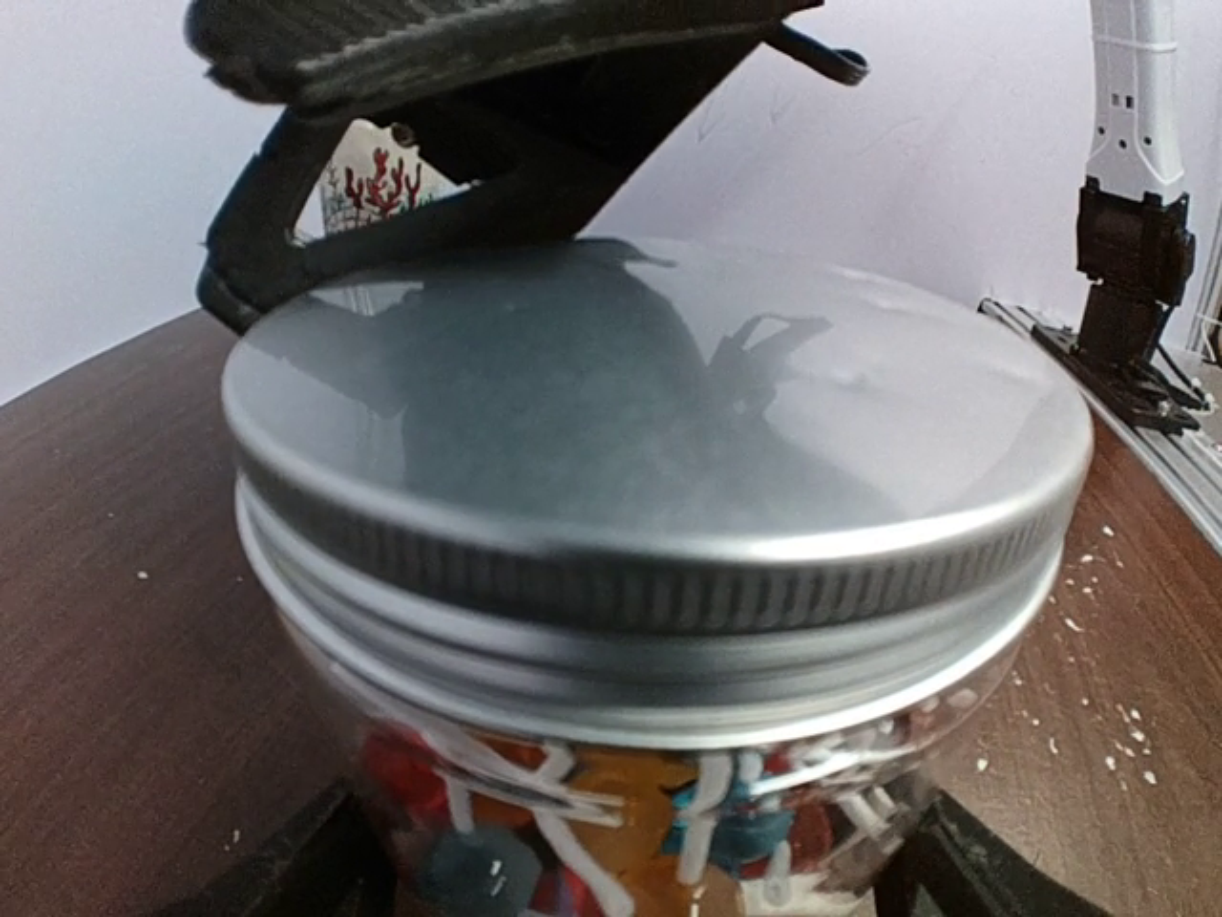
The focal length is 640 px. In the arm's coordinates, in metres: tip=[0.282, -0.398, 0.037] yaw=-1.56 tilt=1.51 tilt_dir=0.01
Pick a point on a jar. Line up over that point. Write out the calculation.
Jar: at (575, 587)
Going straight down, the gripper lands at: (629, 886)
Gap right in the picture ≈ -0.005 m
Gap up in the picture ≈ -0.025 m (measured in the arm's xy plane; from this camera angle, the point appears above the landing spot)
Picture right, in the arm's axes = (cos(yaw), sin(yaw)) = (cos(-1.56), sin(-1.56)) = (0.011, -1.000)
Picture up, in the arm's axes = (-sin(yaw), cos(yaw)) = (1.000, 0.011)
Move = gap right · picture right + gap up · picture up = -0.005 · (0.011, -1.000) + (-0.025) · (1.000, 0.011) = (-0.025, 0.005) m
Target = tip + move = (0.282, -0.398) + (-0.025, 0.005) = (0.257, -0.393) m
Distance to move = √((-0.025)² + 0.005²) = 0.025 m
Already lined up (within 0.02 m)? 0.025 ≥ 0.02, so no
